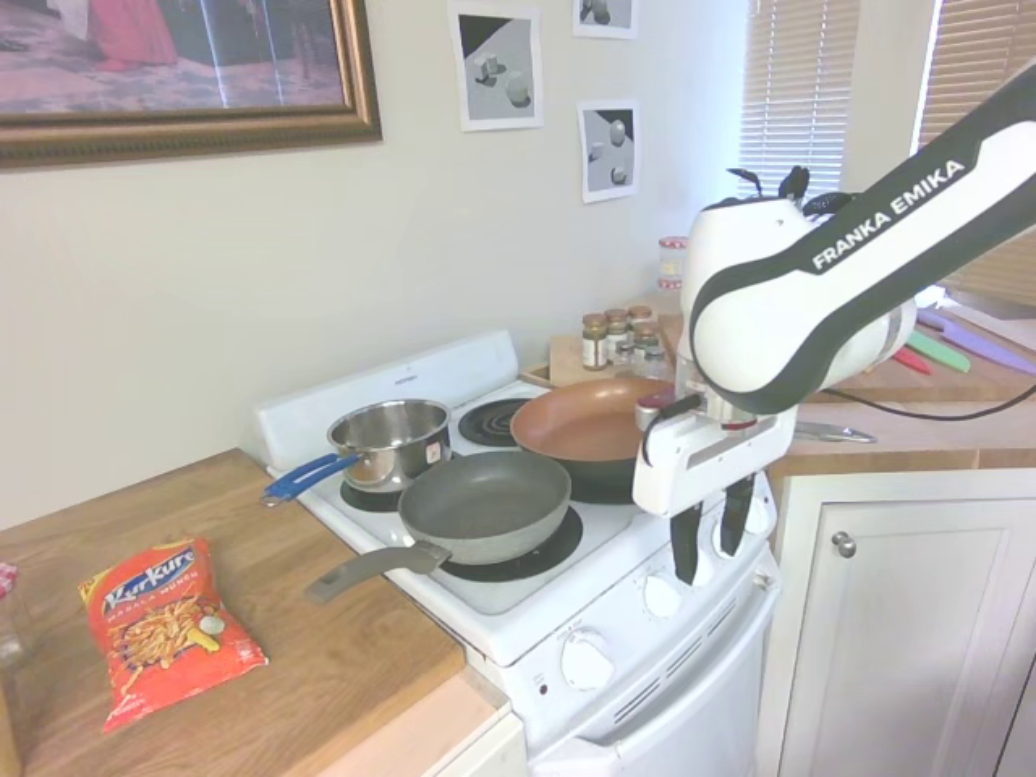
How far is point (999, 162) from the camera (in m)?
0.301
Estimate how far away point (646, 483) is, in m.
0.535
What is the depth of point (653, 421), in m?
0.517
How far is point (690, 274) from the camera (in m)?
0.525
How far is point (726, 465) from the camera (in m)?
0.573
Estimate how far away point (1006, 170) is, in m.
0.300
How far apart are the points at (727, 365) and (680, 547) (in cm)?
25.3
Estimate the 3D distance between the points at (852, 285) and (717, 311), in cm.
8.0
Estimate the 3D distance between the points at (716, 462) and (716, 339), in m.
0.185
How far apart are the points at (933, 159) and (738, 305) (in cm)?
12.3
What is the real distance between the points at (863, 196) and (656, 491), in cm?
27.3
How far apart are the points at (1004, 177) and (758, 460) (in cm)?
34.8
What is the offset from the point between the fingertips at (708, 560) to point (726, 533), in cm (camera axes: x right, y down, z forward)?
2.1, -2.5, 1.1
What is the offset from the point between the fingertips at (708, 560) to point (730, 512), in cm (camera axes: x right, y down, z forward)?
2.3, -4.8, 0.1
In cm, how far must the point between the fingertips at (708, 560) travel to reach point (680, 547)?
5.4
